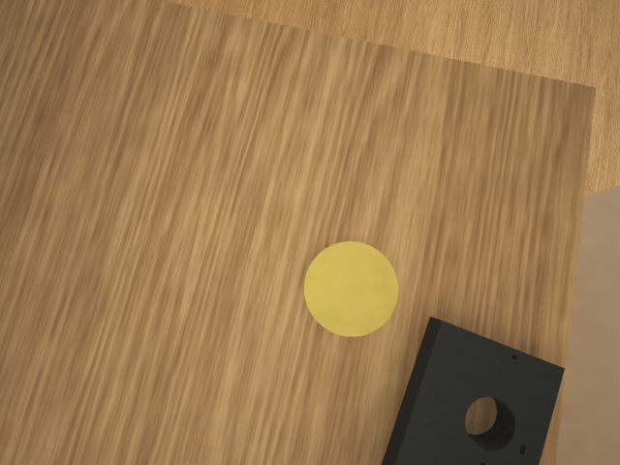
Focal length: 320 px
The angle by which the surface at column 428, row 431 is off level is 0°.
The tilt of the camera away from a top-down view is 8°.
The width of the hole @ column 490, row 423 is 4.7 centimetres.
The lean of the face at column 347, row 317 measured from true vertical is 90°.
